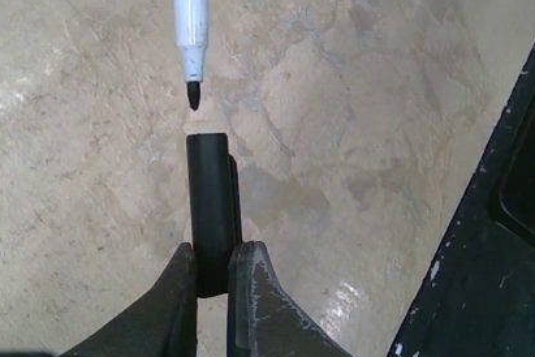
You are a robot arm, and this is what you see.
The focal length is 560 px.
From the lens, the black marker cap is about 14cm away.
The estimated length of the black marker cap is 4cm.
